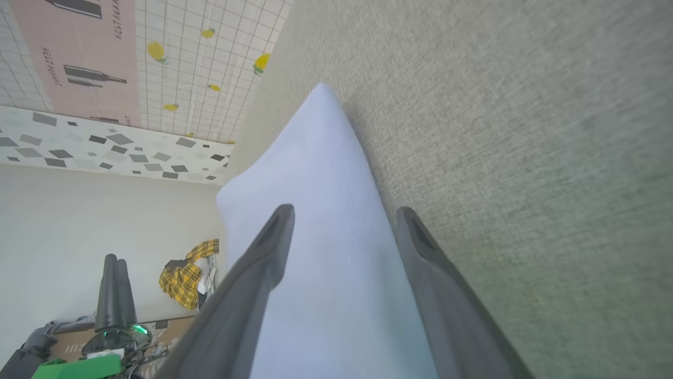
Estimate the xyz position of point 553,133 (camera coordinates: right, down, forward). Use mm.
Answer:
(69, -17, 81)

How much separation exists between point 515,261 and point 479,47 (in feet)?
0.270

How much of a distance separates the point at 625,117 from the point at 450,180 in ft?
0.181

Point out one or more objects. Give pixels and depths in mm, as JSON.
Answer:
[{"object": "yellow plaid cloth", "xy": [186, 276], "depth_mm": 1468}, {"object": "garment", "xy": [326, 173], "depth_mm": 150}]

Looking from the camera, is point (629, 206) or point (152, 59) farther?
point (152, 59)

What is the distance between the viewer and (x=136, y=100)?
3.420 feet

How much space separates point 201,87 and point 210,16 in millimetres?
317

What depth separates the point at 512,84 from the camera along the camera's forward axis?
0.090m

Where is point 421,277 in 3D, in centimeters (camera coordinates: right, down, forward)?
(2.6, 2.7, 7.9)

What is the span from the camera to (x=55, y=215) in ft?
4.462

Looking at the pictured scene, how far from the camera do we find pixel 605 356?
0.069 meters

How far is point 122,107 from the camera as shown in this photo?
3.470 feet

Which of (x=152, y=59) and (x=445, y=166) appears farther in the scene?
(x=152, y=59)

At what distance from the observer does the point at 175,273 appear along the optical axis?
4.955 feet

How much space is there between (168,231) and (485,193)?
2078 millimetres

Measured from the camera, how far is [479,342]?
5.8 cm

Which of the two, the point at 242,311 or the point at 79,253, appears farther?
the point at 79,253

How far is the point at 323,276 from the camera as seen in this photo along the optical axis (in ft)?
0.497
